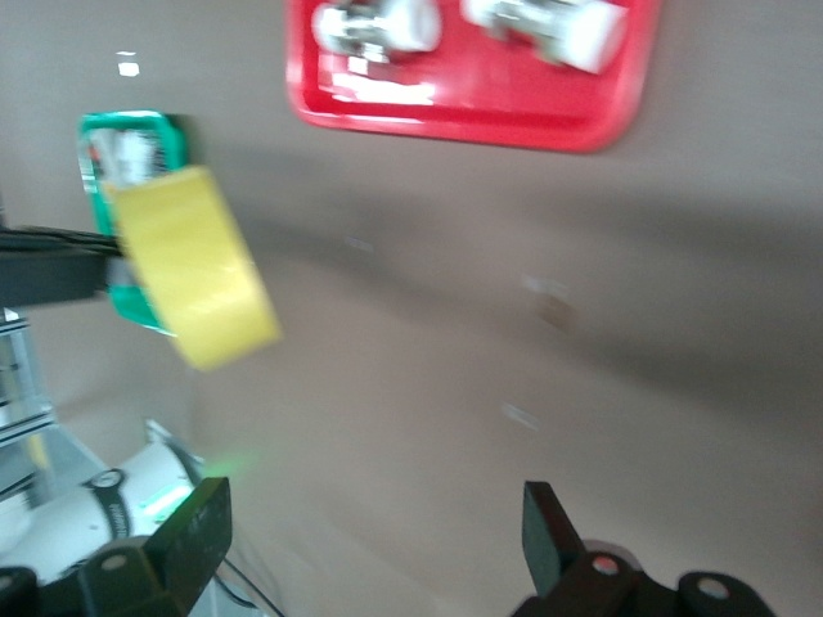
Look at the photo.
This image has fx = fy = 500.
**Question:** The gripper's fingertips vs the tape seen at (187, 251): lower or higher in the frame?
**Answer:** lower

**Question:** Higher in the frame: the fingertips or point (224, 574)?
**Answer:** the fingertips

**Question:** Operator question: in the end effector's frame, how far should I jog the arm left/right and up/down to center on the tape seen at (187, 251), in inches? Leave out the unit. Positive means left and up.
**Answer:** (4.9, 3.1)

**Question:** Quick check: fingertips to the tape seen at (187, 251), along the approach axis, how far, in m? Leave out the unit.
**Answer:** 0.147

